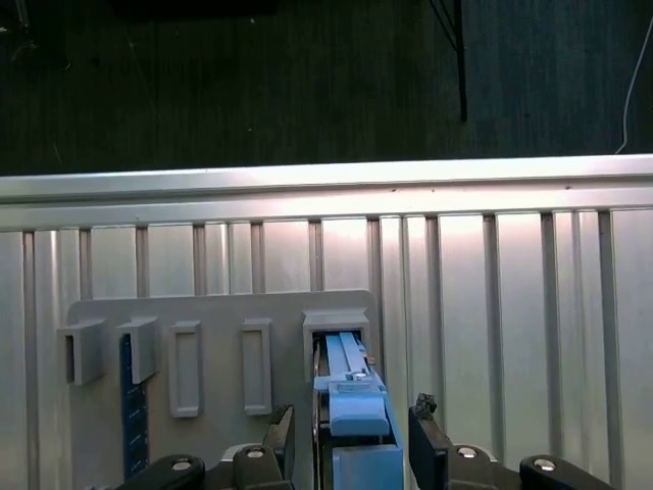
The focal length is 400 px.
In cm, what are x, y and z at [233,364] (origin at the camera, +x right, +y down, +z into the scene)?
(-6.1, 7.5, 26.3)

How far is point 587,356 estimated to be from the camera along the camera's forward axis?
0.27m

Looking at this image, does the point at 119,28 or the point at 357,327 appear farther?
the point at 119,28

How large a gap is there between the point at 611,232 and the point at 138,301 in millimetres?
325

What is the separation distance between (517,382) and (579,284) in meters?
0.08

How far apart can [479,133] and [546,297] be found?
3.106 feet

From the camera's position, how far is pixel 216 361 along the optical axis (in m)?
0.26

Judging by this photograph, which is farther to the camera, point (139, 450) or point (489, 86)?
point (489, 86)

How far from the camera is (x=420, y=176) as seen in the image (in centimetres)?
27.4

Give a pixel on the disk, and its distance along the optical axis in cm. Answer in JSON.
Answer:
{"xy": [352, 409], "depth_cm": 11.5}

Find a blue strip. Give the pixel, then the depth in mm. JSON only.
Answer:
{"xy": [128, 409], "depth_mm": 242}

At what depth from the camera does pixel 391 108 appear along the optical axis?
1.11 meters

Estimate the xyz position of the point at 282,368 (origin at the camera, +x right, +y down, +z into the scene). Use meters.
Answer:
(-0.029, 0.077, 0.263)

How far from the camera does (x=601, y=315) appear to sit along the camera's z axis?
10.75 inches

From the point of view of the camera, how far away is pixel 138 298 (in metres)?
0.27

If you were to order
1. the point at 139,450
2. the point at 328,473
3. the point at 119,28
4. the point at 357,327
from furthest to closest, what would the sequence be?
the point at 119,28
the point at 139,450
the point at 357,327
the point at 328,473

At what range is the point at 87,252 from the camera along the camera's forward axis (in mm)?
276

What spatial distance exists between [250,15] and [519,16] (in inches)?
29.85

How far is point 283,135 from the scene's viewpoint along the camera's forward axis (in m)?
1.10
